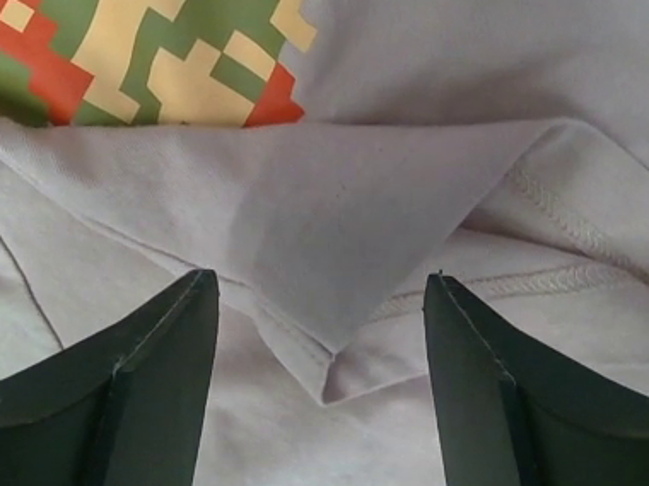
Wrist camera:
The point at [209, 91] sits 17.1 centimeters from the camera.
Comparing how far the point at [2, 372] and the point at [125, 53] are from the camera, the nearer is the point at [125, 53].
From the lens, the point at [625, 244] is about 16.6 centimeters away.
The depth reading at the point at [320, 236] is 17.1 centimeters.
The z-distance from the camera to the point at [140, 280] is 19.1 centimeters.
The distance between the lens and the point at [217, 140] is 17.3 centimeters.
